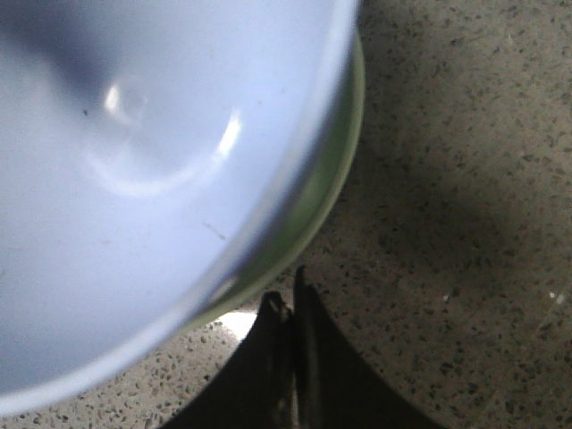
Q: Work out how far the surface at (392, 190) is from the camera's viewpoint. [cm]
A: The range from the camera to the surface at (392, 190) is 16.3cm.
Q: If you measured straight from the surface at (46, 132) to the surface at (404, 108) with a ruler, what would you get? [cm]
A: The actual distance between the surface at (46, 132) and the surface at (404, 108) is close to 13.0cm.
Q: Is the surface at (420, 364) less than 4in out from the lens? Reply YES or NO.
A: NO.
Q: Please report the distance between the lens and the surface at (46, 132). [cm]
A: The z-distance from the camera to the surface at (46, 132) is 15.6cm.
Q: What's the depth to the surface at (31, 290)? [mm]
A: The surface at (31, 290) lies at roughly 126mm from the camera.
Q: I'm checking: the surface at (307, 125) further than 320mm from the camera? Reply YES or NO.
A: NO.
